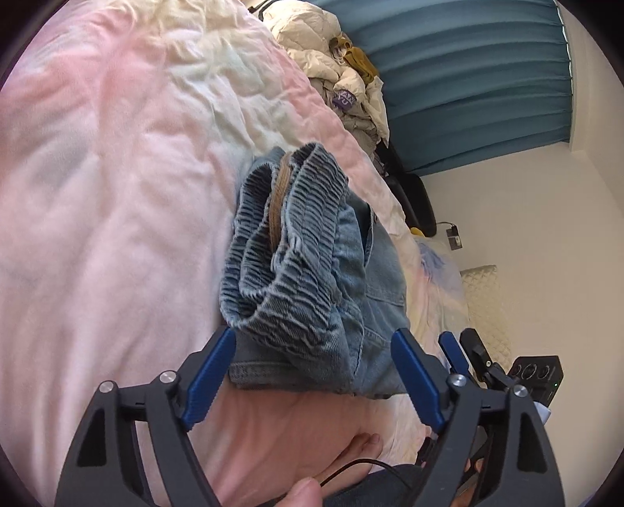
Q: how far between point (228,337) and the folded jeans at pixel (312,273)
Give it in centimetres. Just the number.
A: 6.2
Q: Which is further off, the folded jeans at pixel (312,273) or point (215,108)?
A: point (215,108)
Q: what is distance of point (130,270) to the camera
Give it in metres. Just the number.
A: 0.106
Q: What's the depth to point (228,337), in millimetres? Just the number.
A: 105
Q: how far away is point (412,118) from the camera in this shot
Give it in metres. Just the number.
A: 1.298
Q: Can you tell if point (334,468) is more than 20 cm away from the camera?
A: Yes
